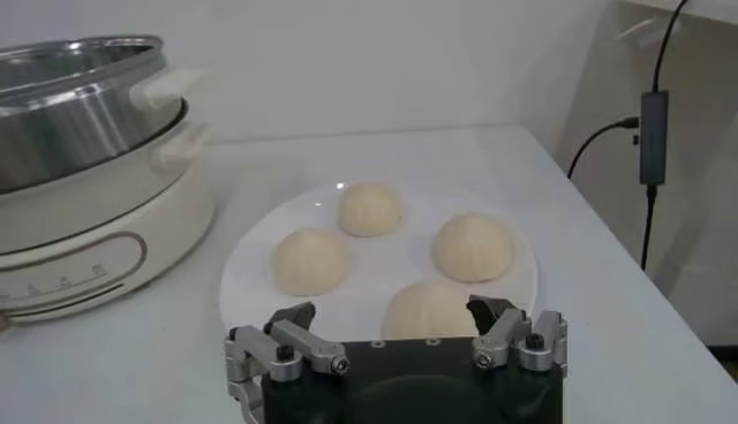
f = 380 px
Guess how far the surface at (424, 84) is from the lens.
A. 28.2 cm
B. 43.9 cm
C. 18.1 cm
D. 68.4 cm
D.

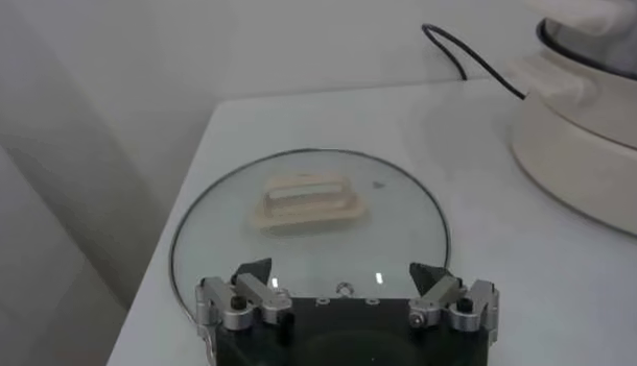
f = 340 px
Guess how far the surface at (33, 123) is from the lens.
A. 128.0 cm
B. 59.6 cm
B.

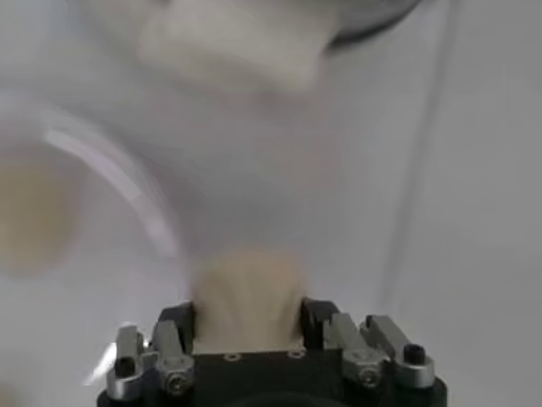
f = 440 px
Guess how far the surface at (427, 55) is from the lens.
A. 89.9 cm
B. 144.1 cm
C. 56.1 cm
C.

